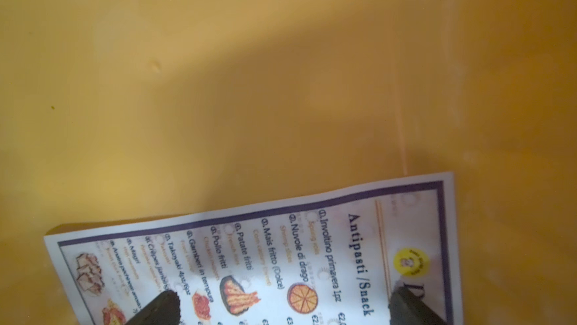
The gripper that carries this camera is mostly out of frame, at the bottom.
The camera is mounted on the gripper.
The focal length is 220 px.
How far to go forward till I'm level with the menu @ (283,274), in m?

0.009 m

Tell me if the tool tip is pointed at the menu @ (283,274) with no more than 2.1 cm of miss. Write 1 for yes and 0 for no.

1

